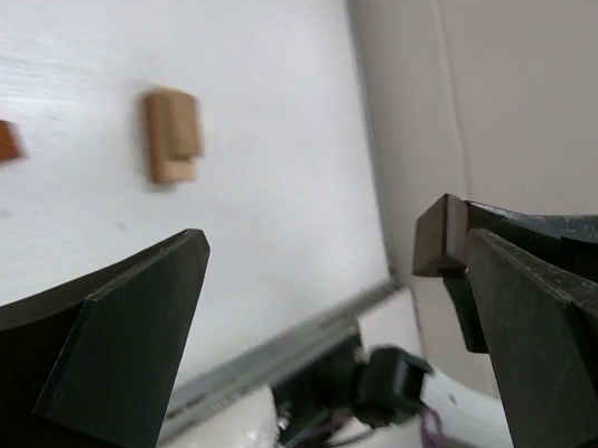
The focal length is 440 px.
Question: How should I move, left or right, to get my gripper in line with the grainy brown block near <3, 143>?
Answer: left

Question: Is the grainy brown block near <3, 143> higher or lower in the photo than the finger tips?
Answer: Higher.

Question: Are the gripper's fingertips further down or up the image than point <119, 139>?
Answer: Down.

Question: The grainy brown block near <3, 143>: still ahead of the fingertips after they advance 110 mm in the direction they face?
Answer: Yes.

